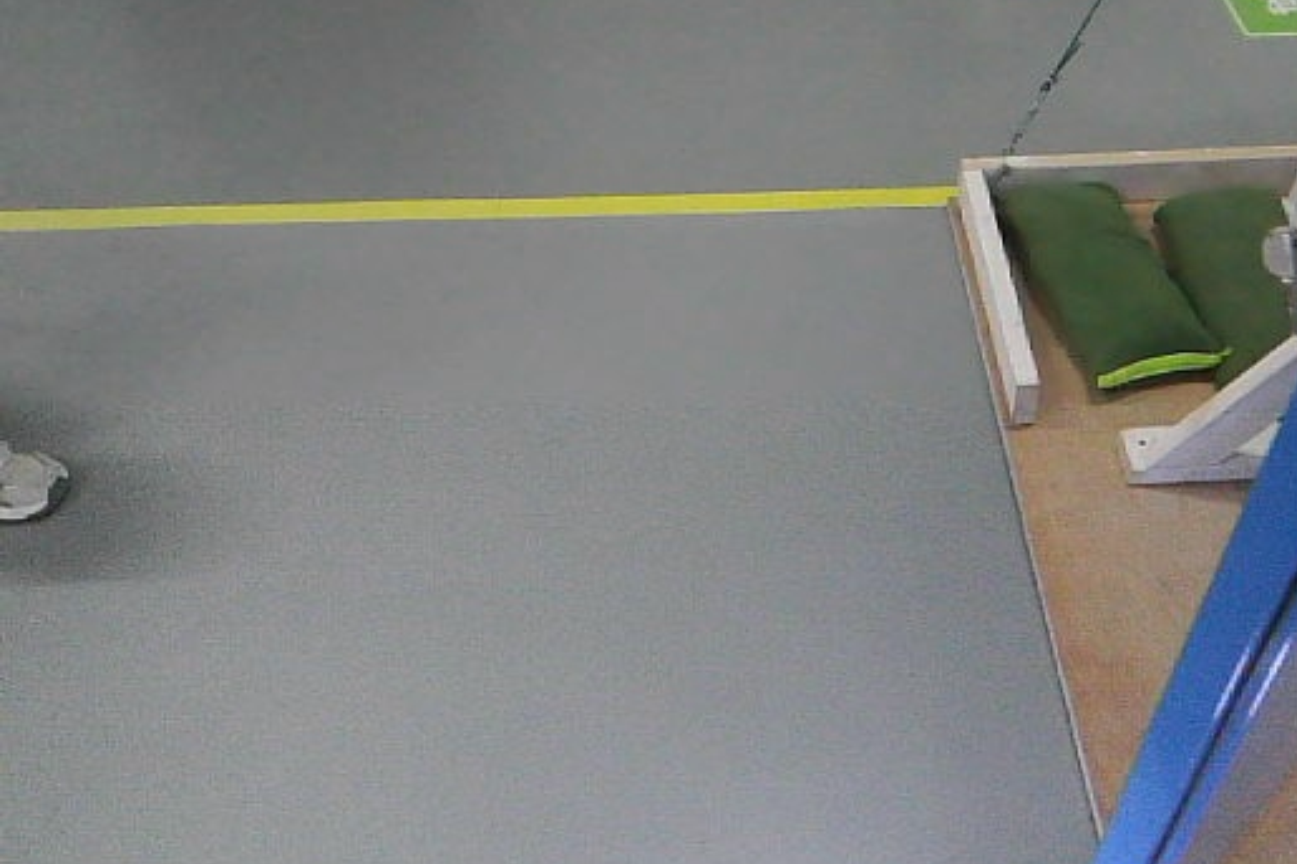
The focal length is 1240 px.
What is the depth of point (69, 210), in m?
2.136
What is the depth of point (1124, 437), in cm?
173.4
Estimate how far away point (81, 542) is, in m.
1.664
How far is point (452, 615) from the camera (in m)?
1.579
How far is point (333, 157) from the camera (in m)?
2.339
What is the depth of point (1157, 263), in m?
1.955
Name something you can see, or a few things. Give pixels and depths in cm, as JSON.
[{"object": "grey white sneaker", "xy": [33, 484], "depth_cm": 166.8}]
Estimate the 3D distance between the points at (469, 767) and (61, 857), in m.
0.448
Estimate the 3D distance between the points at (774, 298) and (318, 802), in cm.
99.7
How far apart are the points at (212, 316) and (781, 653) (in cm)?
115.5
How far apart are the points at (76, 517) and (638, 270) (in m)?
0.893
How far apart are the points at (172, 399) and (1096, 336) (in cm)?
137.6
